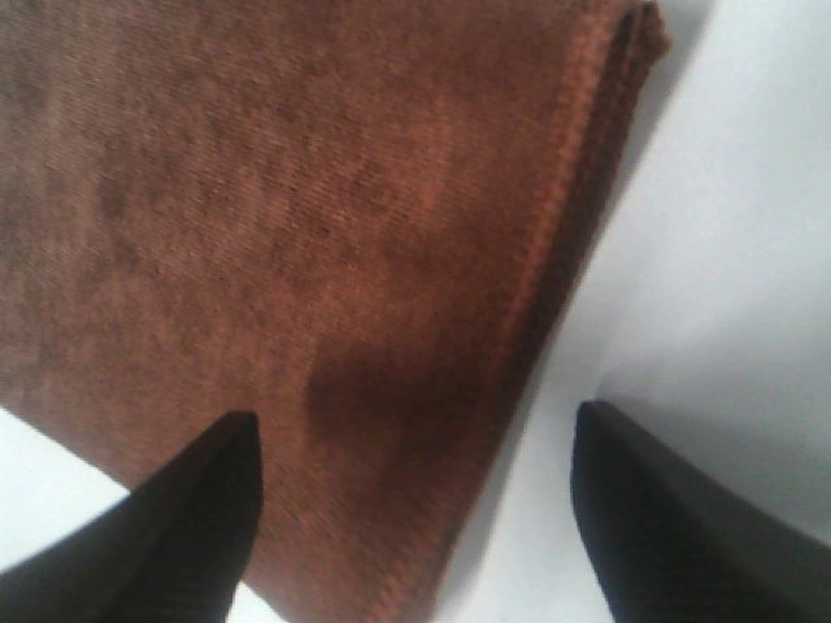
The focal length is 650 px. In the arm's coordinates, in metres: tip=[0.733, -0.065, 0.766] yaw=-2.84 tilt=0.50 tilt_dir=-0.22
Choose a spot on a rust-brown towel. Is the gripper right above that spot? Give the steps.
Rust-brown towel: pixel (309, 214)
Spot straight below the gripper: (418, 456)
Error right in the image ≈ -0.023 m
Error up in the image ≈ 0.045 m
Image right, in the arm's axes = (cos(yaw), sin(yaw)) = (cos(-2.84), sin(-2.84)) = (-0.955, -0.297)
Image up, in the arm's axes = (-sin(yaw), cos(yaw)) = (0.297, -0.955)
Move = error right × image right + error up × image up = -0.023 × (-0.955, -0.297) + 0.045 × (0.297, -0.955) = (0.035, -0.036) m
Target = tip + move = (0.733, -0.065) + (0.035, -0.036) = (0.768, -0.101) m
Distance to move = √(0.035² + (-0.036)²) = 0.050 m
Lined up (within 0.02 m)? 0.050 ≥ 0.02, so no
